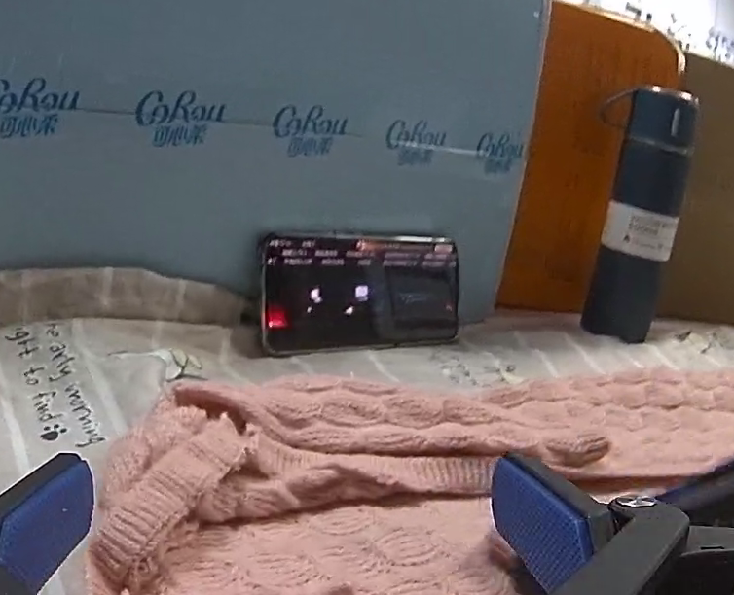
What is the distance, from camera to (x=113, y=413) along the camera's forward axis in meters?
0.30

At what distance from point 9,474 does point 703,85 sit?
703 millimetres

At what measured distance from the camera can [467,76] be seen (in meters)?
0.51

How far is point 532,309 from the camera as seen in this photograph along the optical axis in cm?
66.2

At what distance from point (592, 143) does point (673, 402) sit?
292 mm

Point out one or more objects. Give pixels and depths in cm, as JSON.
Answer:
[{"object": "blue foam board", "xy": [194, 54], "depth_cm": 38.4}, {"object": "lit phone", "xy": [360, 293], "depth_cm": 48.0}, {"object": "printed striped cloth", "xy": [57, 366], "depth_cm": 32.2}, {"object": "dark bottle", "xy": [642, 220], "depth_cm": 59.4}, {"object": "pink knitted sweater", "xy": [341, 492], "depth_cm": 27.2}, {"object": "orange panel", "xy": [584, 152], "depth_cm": 62.6}]

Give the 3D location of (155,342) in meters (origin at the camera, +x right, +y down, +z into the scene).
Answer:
(-0.114, 0.025, 0.379)

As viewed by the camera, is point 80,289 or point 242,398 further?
point 80,289

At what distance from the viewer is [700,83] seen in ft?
2.19

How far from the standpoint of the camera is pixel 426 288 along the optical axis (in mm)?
515

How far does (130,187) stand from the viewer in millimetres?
386

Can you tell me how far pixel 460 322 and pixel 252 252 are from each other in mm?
206

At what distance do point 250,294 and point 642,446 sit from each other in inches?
9.90

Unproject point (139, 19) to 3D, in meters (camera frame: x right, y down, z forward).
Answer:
(-0.121, -0.151, 0.359)

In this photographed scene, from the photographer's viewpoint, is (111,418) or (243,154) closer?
(111,418)

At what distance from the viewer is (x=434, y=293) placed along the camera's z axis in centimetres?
52.0

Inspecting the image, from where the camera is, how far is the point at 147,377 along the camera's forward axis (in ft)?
1.04

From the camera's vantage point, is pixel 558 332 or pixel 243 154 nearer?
pixel 243 154
